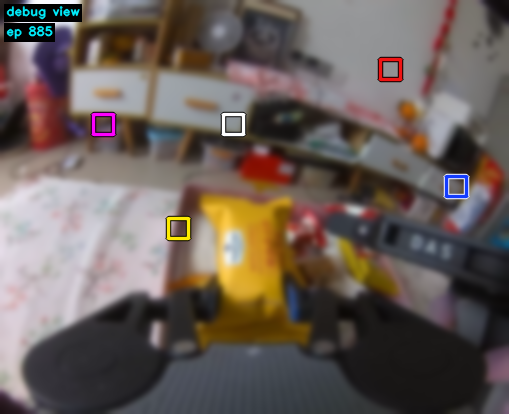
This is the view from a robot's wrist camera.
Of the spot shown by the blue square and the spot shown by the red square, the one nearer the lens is the spot shown by the red square.
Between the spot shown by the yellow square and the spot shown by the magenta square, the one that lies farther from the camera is the spot shown by the magenta square.
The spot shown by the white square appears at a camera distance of 34.6 in.
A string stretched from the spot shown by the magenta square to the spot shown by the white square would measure 23.5 in.
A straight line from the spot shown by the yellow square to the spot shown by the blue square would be 66.8 in long.
